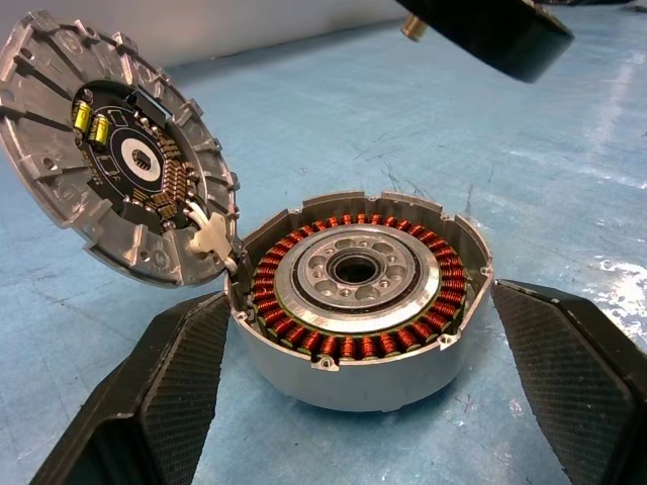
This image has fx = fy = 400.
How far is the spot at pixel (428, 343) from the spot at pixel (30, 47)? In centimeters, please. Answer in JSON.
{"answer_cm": 12.9}
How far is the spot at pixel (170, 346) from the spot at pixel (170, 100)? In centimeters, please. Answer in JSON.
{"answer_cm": 10.6}
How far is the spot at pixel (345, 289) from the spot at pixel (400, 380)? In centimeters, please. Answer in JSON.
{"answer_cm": 3.6}
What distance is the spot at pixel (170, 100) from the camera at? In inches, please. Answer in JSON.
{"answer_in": 5.8}
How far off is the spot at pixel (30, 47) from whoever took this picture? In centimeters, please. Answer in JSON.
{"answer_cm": 9.6}
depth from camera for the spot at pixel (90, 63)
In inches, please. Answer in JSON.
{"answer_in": 4.5}
